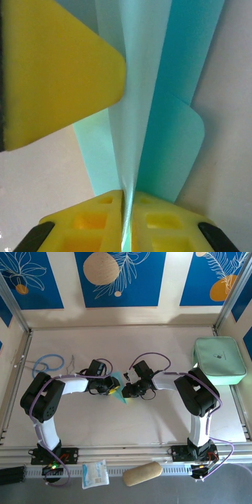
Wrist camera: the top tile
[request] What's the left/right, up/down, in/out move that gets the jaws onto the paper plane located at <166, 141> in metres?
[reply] 0.015 m to the right, 0.031 m up, 0.001 m back
